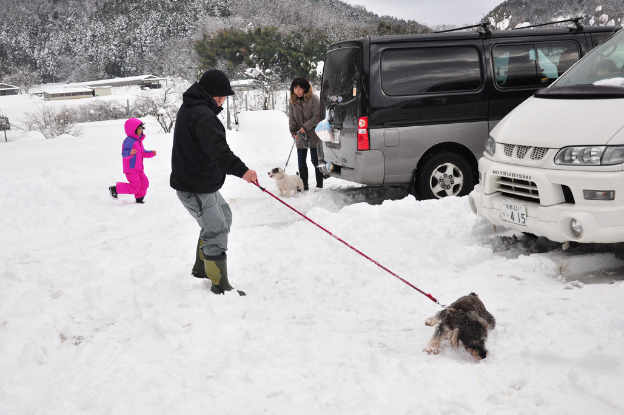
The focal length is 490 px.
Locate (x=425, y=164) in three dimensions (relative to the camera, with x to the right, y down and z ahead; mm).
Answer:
(1520, -573, 6500)

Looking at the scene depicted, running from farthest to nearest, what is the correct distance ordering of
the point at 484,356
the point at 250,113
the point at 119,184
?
the point at 250,113 → the point at 119,184 → the point at 484,356

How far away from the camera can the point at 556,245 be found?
4.78 metres

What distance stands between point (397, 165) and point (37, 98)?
40.8 meters

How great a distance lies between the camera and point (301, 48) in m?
34.9

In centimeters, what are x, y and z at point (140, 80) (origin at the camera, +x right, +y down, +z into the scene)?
(-1863, -1379, 5266)

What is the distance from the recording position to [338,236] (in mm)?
5352

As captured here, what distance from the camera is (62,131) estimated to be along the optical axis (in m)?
19.5

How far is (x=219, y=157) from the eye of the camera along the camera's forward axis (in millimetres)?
3723

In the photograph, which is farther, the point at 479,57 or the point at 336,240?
the point at 479,57

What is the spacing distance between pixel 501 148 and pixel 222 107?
2.53m

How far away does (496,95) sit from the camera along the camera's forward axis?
6434 millimetres

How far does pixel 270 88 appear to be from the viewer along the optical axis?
22.9 metres

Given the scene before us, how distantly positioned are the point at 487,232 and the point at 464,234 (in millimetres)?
237

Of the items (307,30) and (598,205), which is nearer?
(598,205)

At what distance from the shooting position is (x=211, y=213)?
3965 millimetres

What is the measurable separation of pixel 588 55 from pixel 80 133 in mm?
19459

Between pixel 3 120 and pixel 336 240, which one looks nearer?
pixel 336 240

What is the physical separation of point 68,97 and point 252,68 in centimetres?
2551

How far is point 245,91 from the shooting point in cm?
2362

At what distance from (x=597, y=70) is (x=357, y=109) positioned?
273 centimetres

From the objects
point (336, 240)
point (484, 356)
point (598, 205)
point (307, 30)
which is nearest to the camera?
point (484, 356)

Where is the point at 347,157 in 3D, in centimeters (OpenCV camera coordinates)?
(49, -69, 671)
